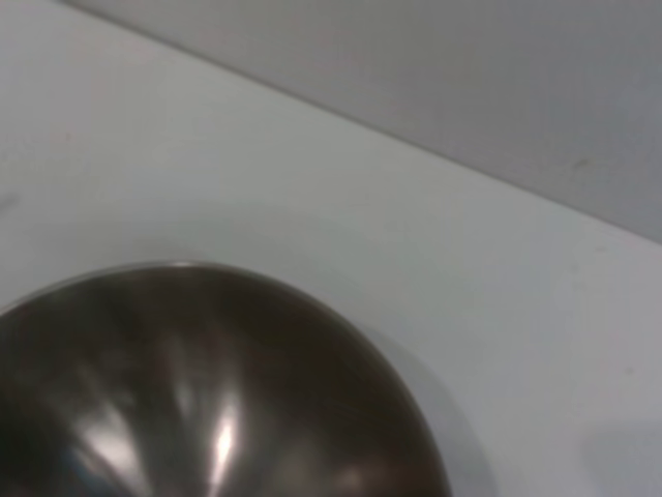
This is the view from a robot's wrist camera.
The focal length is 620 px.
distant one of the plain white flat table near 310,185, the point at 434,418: The plain white flat table near 310,185.
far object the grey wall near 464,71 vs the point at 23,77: The point at 23,77.
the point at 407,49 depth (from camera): 381 millimeters.
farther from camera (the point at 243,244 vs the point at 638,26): The point at 243,244.
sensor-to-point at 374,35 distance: 384 millimeters.
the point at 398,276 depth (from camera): 369 millimeters.
